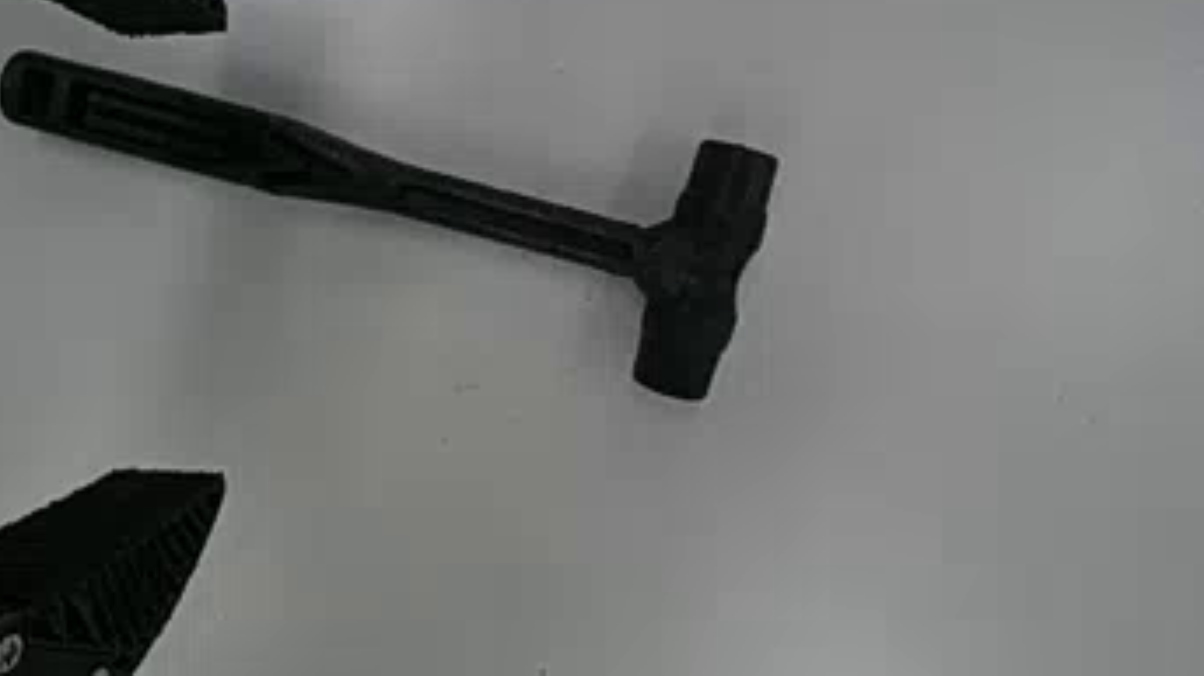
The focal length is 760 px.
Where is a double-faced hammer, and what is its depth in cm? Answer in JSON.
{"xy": [519, 218], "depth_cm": 21.0}
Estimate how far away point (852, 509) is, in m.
0.236
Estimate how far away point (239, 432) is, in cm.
22.9
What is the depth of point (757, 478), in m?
0.234
